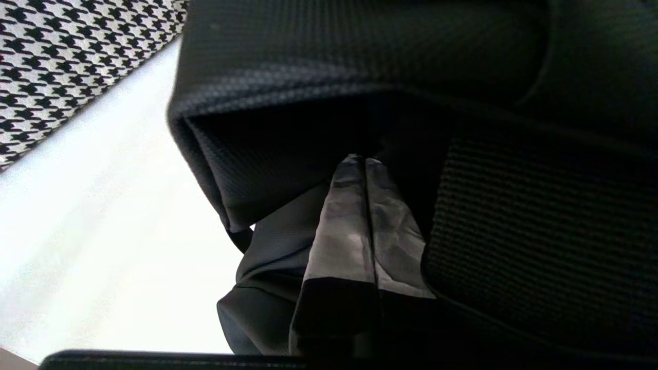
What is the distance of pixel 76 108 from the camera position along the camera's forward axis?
0.420 metres

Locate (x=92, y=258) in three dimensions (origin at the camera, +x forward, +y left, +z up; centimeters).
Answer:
(29.3, 21.4, -6.4)

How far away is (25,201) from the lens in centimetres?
34.9

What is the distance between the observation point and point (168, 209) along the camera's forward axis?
0.311m

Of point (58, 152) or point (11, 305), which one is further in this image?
point (58, 152)

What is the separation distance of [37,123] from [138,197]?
0.195m

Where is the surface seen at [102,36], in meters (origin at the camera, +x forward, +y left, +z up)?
(0.418, 0.293, 0.194)

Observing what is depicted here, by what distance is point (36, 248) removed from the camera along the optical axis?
1.017 ft

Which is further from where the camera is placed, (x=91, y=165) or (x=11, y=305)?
(x=91, y=165)

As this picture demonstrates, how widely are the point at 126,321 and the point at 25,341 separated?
0.085m

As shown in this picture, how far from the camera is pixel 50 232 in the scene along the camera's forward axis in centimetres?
31.9

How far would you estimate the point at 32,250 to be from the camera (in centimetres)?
31.0

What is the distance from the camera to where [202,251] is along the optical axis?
0.278m

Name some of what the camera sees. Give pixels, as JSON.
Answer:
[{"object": "bag", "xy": [514, 232]}]

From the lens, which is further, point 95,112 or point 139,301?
point 95,112

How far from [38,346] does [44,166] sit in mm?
218

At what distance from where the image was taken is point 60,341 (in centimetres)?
25.4

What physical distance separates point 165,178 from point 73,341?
6.12 inches
